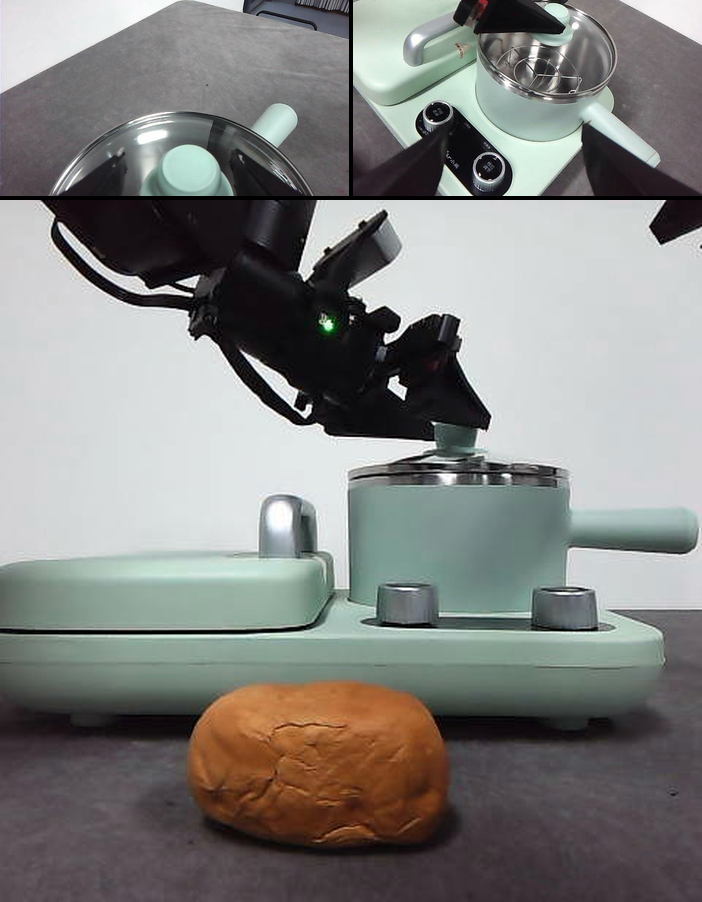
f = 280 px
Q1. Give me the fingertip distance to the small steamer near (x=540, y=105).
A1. Straight-line range from the fingertips to the small steamer near (x=540, y=105): 0.161m.

